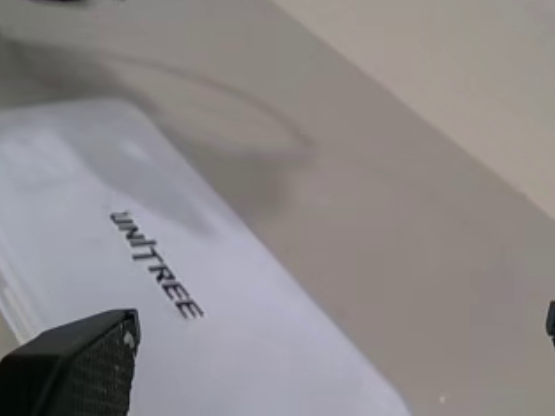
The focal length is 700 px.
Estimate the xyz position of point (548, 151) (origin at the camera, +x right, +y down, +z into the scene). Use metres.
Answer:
(0.175, -0.036, 0.452)

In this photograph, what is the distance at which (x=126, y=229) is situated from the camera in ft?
0.801

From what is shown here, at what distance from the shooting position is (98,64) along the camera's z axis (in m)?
0.378

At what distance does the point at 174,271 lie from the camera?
9.18 inches

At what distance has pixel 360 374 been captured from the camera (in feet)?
0.712

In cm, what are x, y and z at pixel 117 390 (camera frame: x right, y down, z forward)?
(-2.1, 2.5, 9.2)

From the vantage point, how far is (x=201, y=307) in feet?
0.734

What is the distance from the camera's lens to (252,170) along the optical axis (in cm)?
33.1

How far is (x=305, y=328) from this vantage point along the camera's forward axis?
22.7 cm

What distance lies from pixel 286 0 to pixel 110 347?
1.530 feet

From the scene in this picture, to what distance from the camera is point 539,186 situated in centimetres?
41.1
